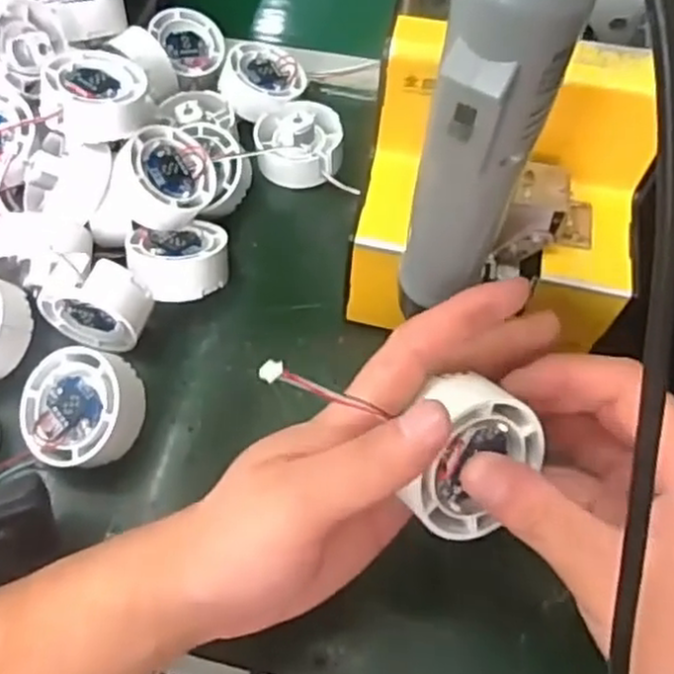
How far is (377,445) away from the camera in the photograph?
22.7cm

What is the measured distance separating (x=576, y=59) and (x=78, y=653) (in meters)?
0.292

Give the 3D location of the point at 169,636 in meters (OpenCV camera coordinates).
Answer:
(-0.058, 0.099, 0.256)

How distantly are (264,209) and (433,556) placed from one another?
0.696 ft

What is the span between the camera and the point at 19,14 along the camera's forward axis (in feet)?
1.201

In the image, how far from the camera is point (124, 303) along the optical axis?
348 millimetres

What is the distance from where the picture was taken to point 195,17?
47.2 centimetres

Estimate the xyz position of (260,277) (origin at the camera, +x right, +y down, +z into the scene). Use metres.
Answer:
(-0.045, -0.036, 0.399)

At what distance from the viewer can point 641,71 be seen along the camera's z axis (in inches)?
11.50

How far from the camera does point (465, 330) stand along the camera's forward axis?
10.02 inches

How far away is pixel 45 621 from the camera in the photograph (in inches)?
9.97

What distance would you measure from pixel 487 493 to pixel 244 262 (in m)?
0.203

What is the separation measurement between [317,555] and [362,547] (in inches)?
2.22

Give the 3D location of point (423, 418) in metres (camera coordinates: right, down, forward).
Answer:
(0.024, 0.022, 0.224)

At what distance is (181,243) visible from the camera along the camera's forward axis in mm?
381

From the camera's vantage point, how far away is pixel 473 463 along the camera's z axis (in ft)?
0.852
